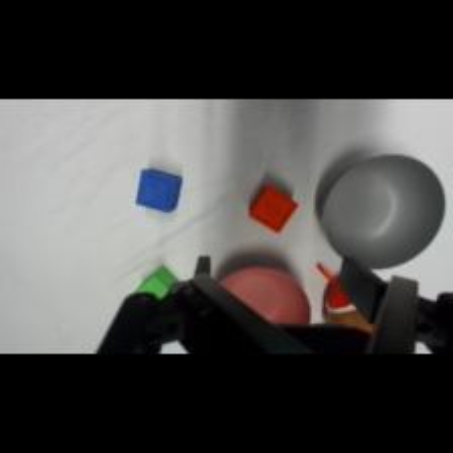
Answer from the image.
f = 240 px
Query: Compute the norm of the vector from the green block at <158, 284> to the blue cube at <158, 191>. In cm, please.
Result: 16.0
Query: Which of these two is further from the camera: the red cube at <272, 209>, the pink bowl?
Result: pink bowl
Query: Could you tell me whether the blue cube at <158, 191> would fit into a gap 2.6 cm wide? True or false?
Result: False.
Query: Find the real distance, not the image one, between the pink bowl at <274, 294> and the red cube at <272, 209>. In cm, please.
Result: 17.5
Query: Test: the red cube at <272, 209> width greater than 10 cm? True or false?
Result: False.
